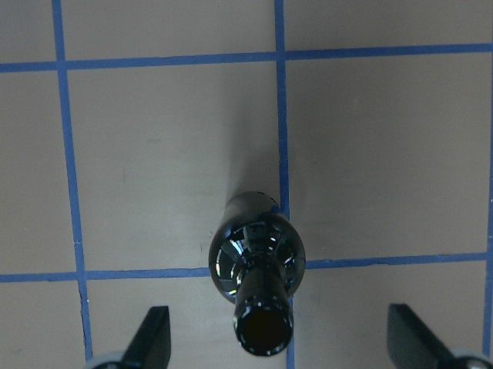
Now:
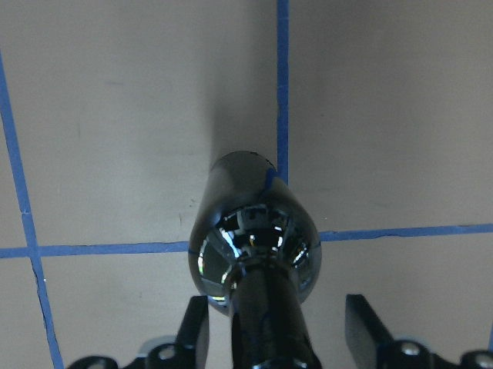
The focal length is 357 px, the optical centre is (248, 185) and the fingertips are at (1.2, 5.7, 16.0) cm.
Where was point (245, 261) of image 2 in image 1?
[246, 255]
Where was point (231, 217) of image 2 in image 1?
[239, 230]
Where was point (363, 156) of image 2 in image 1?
[351, 195]
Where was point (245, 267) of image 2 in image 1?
[246, 259]
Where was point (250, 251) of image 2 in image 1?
[250, 248]
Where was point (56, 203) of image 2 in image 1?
[102, 234]
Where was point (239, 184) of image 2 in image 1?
[246, 209]
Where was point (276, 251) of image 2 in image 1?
[271, 250]
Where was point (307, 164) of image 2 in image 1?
[305, 202]
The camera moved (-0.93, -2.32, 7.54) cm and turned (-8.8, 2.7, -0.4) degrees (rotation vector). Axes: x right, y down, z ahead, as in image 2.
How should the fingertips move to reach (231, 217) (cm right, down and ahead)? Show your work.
Match in image 1: (239, 230)
Lens distortion: small
Corrected for the turn = (239, 230) rotated by (8.8, -2.7, 0.4) degrees = (222, 175)
Disparity in y = 175 - 217 = -42 px
Pixels from centre = 175 - 185 = -10 px
Depth = (focal length * move down - pixels from centre * move ahead) / disparity = (357 * (-2.32) - (-10) * 7.54) / (-42) = (-828.24 - (-75.4)) / (-42) = -752.84 / (-42) = 17.9 cm
Right of the camera = (x - centre x) * depth / focal length = (231 - 248) * 17.9 / 357 = -0.9 cm
Down from the camera = (y - centre y) * depth / focal length = (217 - 185) * 17.9 / 357 = 1.6 cm
From the fingertips = (right, down, depth) - fingertips = (-0.9, 1.6, 17.9) - (1.2, 5.7, 16.0) = (-2.1, -4.1, 1.9) cm
Between the fingers? no
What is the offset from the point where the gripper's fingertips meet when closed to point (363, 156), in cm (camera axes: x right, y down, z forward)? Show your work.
Match in image 1: (351, 195)
Lens distortion: small
Corrected for the turn = (351, 195) rotated by (8.8, -2.7, 0.4) degrees = (334, 141)
Disparity in x = 334 - 363 = -29 px
Pixels from centre = 334 - 248 = 86 px
Depth = (focal length * move right - pixels from centre * move ahead) / disparity = (357 * (-0.93) - 86 * 7.54) / (-29) = (-332.01 - 648.44) / (-29) = -980.45 / (-29) = 33.8 cm
Right of the camera = (x - centre x) * depth / focal length = (363 - 248) * 33.8 / 357 = 10.9 cm
Down from the camera = (y - centre y) * depth / focal length = (156 - 185) * 33.8 / 357 = -2.7 cm
From the fingertips = (right, down, depth) - fingertips = (10.9, -2.7, 33.8) - (1.2, 5.7, 16.0) = (9.7, -8.4, 17.8) cm
Between the fingers? no
